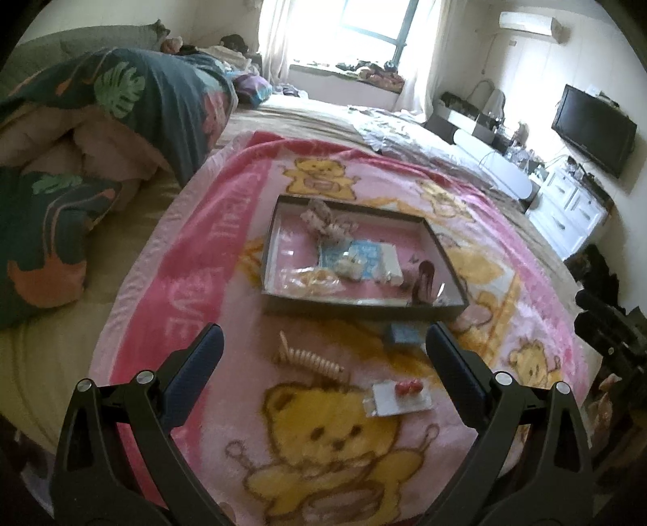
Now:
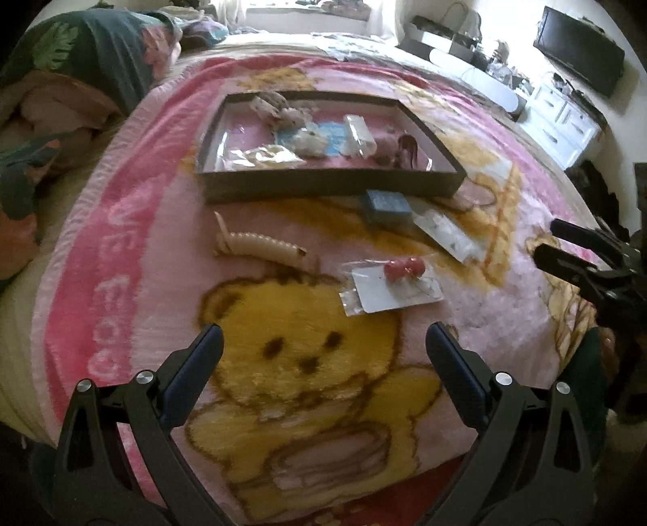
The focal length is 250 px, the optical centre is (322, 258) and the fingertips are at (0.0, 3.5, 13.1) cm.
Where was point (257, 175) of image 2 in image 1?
[311, 303]
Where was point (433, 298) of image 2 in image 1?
[425, 407]
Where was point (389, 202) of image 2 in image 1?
[405, 334]
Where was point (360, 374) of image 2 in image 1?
[369, 452]
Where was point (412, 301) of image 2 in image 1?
[410, 409]
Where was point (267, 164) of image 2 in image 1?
[316, 286]
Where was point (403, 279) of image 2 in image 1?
[407, 395]
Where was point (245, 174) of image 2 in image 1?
[302, 301]
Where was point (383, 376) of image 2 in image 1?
[384, 455]
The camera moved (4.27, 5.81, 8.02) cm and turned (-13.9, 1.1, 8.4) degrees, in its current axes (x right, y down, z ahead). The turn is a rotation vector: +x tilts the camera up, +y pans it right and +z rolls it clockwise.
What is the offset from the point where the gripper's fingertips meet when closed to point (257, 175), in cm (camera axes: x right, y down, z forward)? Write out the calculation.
Match in image 1: (311, 303)
Lens distortion: too large to triangulate
Estimated depth ≈ 20.9 cm
Right of the camera ≈ -5.8 cm
Down from the camera ≈ -7.4 cm
From the fingertips = (right, down, depth) − fingertips = (-5.8, -7.4, 20.9) − (0.0, 3.5, 13.1) = (-5.8, -10.9, 7.8) cm
Between the fingers? no
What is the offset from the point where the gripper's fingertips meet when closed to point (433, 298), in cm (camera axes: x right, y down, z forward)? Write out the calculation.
Match in image 1: (425, 407)
Lens distortion: too large to triangulate
Estimated depth ≈ 17.8 cm
Right of the camera ≈ 8.6 cm
Down from the camera ≈ 3.1 cm
From the fingertips = (right, down, depth) − fingertips = (8.6, 3.1, 17.8) − (0.0, 3.5, 13.1) = (8.6, -0.4, 4.7) cm
Between the fingers? no
